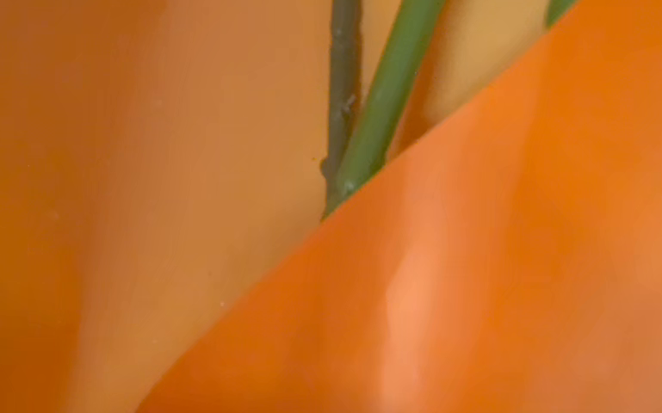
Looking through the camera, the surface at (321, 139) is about 9.6 centimeters away.
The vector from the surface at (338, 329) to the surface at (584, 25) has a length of 5.3 centimeters.
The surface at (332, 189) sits 9.5 centimeters from the camera.
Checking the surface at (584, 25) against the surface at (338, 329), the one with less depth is the surface at (584, 25).
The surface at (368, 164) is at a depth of 8.9 centimeters.
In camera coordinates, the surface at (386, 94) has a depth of 8.5 centimeters.
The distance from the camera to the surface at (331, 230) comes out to 9.0 centimeters.
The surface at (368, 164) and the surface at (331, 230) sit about 1.1 centimeters from each other.
